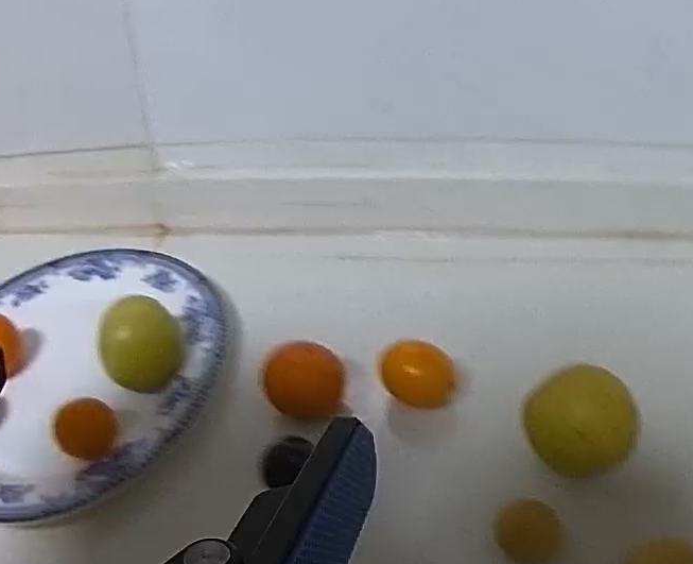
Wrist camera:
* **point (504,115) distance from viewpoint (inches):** 15
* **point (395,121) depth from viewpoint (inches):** 16
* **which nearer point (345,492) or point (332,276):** point (345,492)
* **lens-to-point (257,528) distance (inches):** 4
